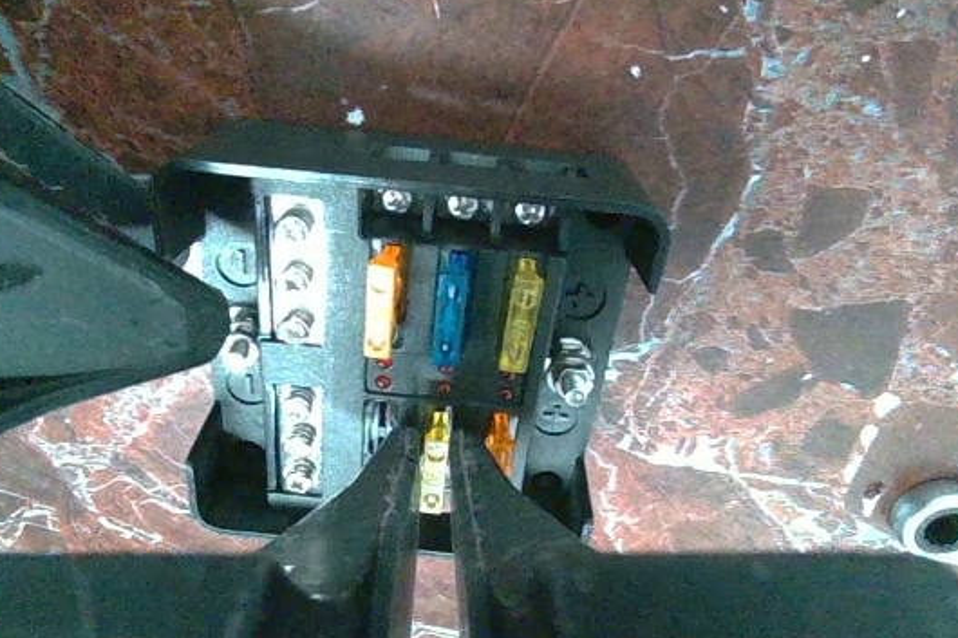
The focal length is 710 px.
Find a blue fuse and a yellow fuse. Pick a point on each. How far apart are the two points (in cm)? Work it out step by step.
Blue fuse: pixel (454, 288), depth ≈ 12.6 cm
Yellow fuse: pixel (526, 286), depth ≈ 12.5 cm
Difference across the image ≈ 1.3 cm
Depth difference = 12.6 − 12.5 = 0.1 cm
Distance = √(difference across the image² + depth difference²) = √(1.3² + 0.1²) = 1.3 cm
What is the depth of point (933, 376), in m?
0.164
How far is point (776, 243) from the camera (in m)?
0.149
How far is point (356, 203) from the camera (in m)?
0.123
